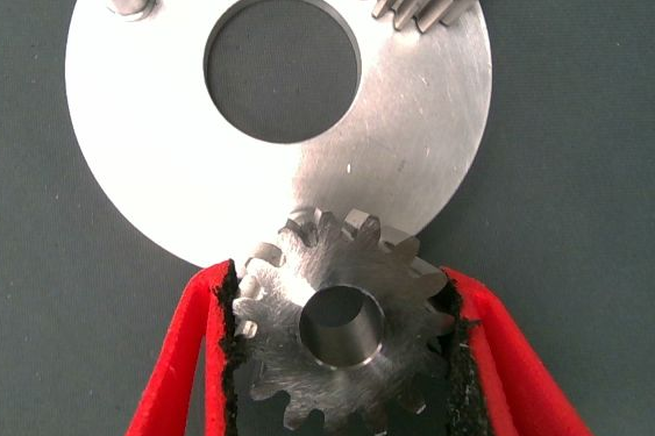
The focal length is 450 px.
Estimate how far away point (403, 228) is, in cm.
13.9
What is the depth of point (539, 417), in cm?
6.4
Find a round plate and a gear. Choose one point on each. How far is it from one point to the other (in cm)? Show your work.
Round plate: pixel (178, 166), depth: about 13.7 cm
Gear: pixel (337, 335), depth: about 8.7 cm
Gap in the image plane: about 5.4 cm
Depth gap = 13.7 - 8.7 = 5.0 cm
Total distance = sqrt(gap in the image plane^2 + depth gap^2) = sqrt(5.4^2 + 5.0^2) = 7.4 cm
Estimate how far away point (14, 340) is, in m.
0.14
